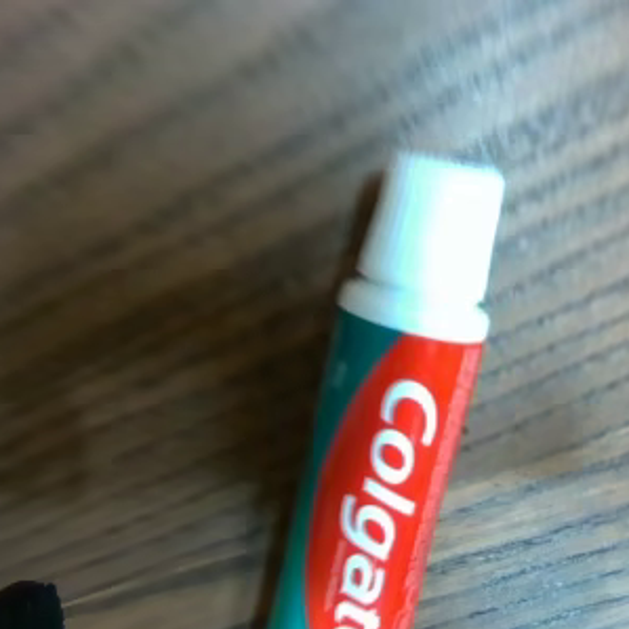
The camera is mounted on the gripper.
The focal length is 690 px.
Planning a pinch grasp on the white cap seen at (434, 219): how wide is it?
Around 0.017 m
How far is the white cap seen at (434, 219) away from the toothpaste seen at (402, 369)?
Around 0.021 m
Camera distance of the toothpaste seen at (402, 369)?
Around 0.093 m
